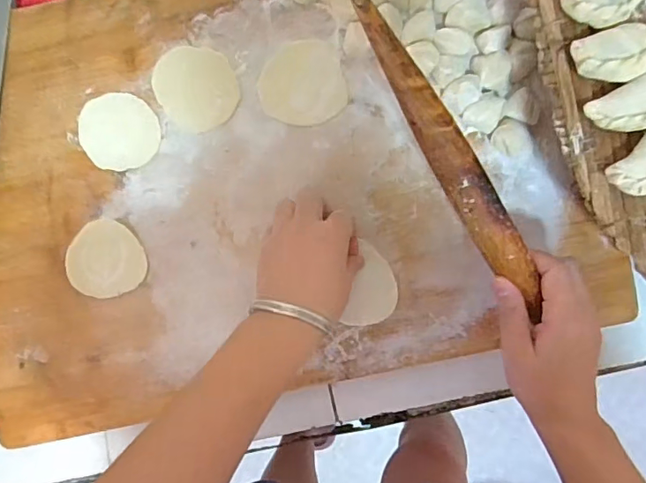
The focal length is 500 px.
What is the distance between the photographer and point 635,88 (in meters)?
0.31

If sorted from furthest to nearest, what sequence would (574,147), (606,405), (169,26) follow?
1. (606,405)
2. (169,26)
3. (574,147)

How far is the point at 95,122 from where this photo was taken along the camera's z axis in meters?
0.42

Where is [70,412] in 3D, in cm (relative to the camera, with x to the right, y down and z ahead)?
(-22.1, 14.9, 43.4)

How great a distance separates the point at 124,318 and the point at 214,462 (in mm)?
180

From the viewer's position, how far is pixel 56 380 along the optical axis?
433mm

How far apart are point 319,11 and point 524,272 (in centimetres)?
26.5

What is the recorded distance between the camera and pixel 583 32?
12.47 inches

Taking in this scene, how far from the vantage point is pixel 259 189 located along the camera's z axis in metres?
0.42

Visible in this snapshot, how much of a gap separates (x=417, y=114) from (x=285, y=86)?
5.86 inches

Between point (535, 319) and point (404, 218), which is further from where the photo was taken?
point (404, 218)

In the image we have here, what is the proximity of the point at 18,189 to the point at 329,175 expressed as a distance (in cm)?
26.6

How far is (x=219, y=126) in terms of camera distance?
41.9 centimetres

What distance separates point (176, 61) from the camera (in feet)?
1.37

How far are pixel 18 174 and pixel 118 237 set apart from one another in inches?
3.95

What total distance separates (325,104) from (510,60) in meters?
0.15

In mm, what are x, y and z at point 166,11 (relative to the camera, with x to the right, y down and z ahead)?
(-132, -194, 418)

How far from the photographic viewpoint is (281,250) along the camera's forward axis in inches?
14.13

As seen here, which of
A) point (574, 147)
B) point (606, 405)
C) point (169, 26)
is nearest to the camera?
point (574, 147)

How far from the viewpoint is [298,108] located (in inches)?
16.52

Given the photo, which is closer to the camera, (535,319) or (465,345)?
(535,319)

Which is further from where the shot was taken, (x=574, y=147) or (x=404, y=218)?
(x=404, y=218)

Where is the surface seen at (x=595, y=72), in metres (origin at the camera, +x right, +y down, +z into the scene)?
(0.167, -0.104, 0.304)
